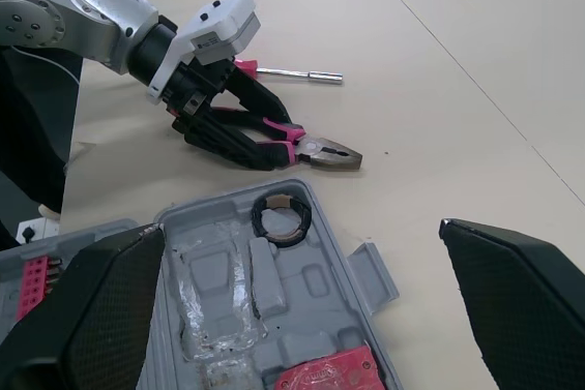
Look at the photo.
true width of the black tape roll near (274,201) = 4.5 centimetres
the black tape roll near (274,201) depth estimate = 30.9 centimetres
